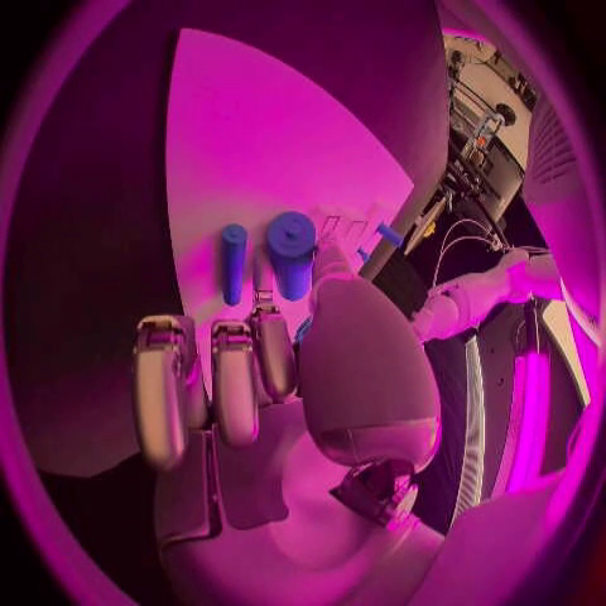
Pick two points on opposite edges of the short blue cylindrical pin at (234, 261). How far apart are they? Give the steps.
Actual size ≈ 5.1 cm
Endpoints: (234, 224), (234, 304)
Size in the image = 304 − 224 = 80 px
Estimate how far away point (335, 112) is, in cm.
8.1
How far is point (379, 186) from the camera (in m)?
0.181
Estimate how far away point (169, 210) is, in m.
0.062
